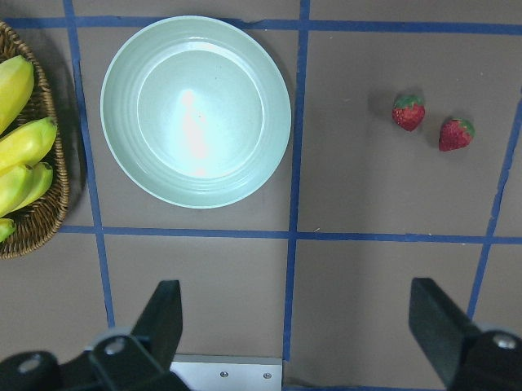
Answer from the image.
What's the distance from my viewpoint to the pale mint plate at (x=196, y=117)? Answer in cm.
41.4 centimetres

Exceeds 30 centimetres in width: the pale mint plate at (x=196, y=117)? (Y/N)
N

